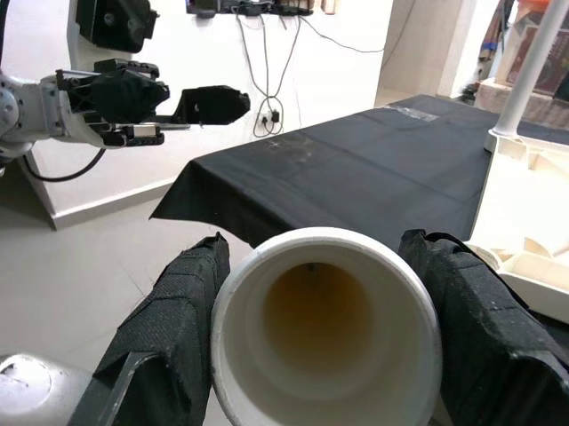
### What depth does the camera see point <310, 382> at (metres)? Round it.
0.09

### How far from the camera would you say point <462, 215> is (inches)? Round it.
21

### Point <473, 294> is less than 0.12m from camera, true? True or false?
true

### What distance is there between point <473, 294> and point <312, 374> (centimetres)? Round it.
5

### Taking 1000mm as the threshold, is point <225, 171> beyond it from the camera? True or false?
false

